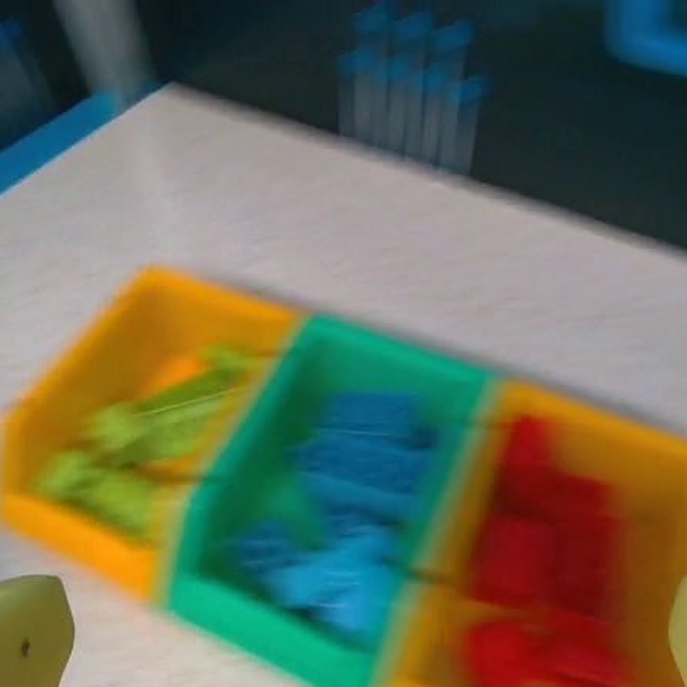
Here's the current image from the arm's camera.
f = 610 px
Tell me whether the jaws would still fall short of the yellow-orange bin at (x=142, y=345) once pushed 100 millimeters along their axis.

Yes.

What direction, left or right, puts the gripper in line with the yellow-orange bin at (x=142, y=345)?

left

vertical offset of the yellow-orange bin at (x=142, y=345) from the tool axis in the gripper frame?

88 millimeters down.

